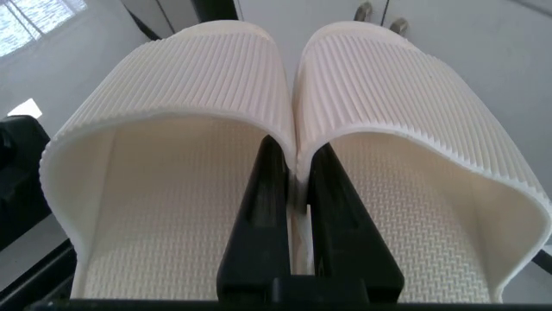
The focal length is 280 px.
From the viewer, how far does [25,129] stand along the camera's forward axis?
47.0 centimetres

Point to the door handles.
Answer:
[397,26]
